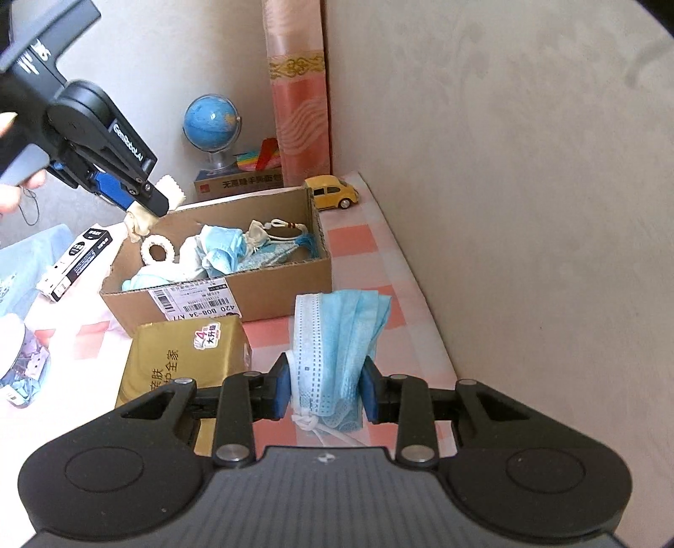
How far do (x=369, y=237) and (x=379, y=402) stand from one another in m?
0.327

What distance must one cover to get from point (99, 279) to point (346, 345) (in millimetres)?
436

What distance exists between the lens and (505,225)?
6.79 inches

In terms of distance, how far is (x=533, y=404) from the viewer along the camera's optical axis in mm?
153

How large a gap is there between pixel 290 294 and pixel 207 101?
38.00 inches

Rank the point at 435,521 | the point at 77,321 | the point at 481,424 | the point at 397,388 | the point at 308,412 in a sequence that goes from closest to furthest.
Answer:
the point at 435,521 → the point at 481,424 → the point at 397,388 → the point at 308,412 → the point at 77,321

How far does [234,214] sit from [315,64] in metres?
0.593

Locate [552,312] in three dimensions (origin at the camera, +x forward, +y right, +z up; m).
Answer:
(0.137, 0.121, -0.012)

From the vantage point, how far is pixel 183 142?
111.8 centimetres

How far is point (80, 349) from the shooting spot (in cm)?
29.2

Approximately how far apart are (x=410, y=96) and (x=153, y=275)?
12.76 inches

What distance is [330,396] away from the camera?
120mm

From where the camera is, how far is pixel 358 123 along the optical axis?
0.501m

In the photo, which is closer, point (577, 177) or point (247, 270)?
point (577, 177)

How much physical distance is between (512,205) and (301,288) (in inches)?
7.52

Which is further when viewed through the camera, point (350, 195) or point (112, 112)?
point (350, 195)

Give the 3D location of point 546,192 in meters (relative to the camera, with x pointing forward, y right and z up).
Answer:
(0.128, 0.114, 0.050)

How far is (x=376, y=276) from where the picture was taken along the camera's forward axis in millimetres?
348

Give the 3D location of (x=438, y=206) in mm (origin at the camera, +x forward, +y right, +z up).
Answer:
(264, 100, 74)

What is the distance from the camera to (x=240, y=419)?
0.069m

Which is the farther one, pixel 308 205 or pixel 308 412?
pixel 308 205

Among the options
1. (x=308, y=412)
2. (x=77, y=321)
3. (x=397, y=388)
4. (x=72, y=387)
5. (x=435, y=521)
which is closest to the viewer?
(x=435, y=521)

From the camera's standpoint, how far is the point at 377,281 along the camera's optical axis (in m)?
0.342
